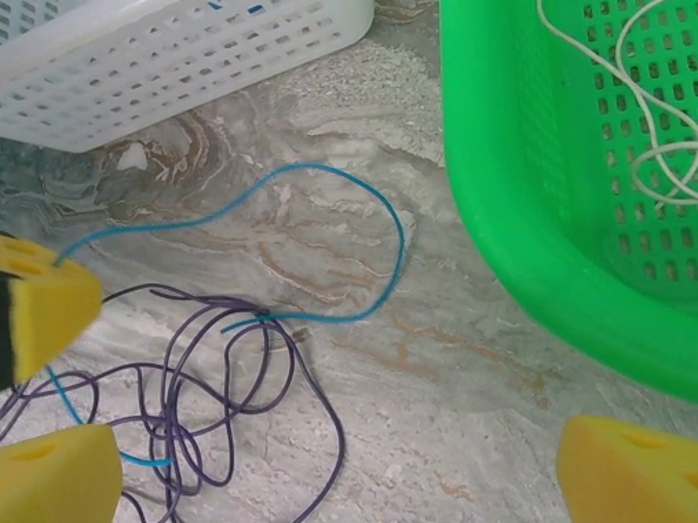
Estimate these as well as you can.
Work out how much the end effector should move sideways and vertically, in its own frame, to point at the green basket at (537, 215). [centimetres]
right by 4.5 cm and up by 2.7 cm
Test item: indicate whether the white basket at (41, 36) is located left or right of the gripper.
left
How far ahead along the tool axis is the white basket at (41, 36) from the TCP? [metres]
0.136 m
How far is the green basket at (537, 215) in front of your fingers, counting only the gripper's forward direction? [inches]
1.6 in
